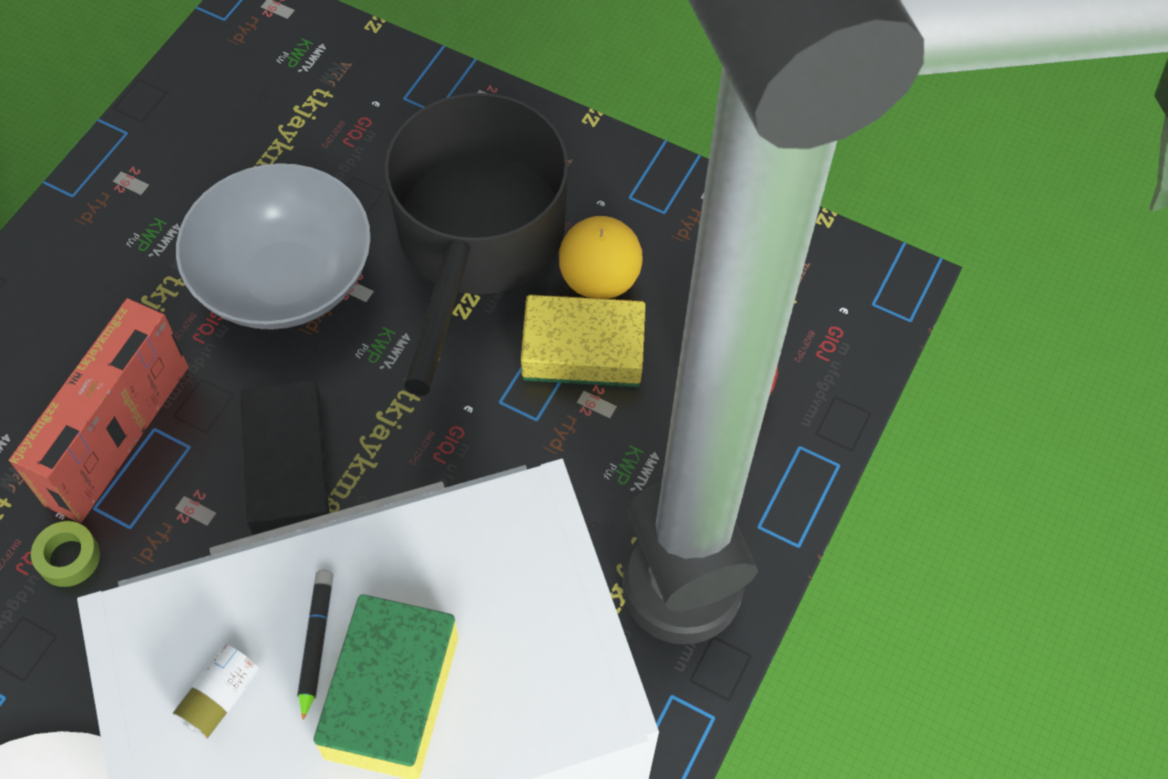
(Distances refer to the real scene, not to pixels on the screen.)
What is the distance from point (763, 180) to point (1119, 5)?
0.179 m

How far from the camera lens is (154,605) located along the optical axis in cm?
91.4

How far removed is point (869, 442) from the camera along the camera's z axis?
1.335 m

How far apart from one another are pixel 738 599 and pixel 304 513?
14.96 inches

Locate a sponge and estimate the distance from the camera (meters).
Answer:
[387,687], 0.851 meters

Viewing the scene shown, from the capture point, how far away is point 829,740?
216.2cm

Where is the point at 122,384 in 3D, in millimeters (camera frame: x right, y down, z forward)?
(-396, -4, 1258)

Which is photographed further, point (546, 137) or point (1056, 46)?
point (546, 137)

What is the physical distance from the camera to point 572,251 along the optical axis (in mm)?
1354

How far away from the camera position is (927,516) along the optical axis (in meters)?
2.335

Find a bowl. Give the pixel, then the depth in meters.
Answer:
(273, 245), 1.423 meters

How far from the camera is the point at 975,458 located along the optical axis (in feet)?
7.825

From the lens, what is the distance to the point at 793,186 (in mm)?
705

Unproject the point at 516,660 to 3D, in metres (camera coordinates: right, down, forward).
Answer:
(-0.042, 0.167, 0.901)

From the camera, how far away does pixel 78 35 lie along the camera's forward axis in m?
2.784

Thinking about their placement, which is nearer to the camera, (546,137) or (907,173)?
(546,137)

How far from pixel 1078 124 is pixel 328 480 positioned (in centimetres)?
190.2

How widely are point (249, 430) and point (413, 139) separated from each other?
32.5 cm
